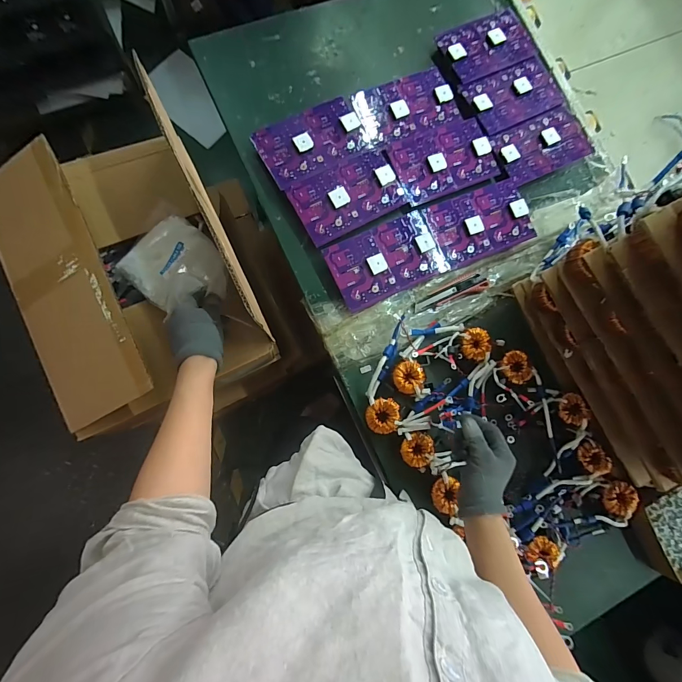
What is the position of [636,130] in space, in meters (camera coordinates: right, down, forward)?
(0.684, -0.488, 0.807)

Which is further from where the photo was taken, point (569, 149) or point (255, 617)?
point (569, 149)

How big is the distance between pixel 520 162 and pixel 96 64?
1442 mm

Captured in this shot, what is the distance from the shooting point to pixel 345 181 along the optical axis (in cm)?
64.4

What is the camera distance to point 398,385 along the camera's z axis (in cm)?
60.0

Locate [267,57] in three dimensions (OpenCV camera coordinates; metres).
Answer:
(-0.144, -0.561, 0.689)

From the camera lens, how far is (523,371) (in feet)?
2.04

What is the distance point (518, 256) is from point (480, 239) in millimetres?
98

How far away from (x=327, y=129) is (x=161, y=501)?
2.122 ft

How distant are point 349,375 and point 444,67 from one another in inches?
25.28

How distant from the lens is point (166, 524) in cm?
33.3

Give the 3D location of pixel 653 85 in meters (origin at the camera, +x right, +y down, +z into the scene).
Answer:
(0.758, -0.619, 0.846)

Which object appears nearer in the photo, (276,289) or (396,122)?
(396,122)

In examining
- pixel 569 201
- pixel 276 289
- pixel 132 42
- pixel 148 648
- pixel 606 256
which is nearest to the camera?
pixel 148 648

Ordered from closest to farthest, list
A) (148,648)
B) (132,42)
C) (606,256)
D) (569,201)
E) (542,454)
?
(148,648), (606,256), (542,454), (569,201), (132,42)

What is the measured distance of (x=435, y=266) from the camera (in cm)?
63.9

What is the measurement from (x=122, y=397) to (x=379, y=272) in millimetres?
456

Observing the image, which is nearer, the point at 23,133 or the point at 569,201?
the point at 569,201

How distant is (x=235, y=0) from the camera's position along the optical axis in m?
0.91

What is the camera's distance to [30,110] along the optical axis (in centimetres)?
122.5

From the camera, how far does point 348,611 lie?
22.7cm

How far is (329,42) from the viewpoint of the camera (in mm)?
705

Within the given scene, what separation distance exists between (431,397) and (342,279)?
0.846ft
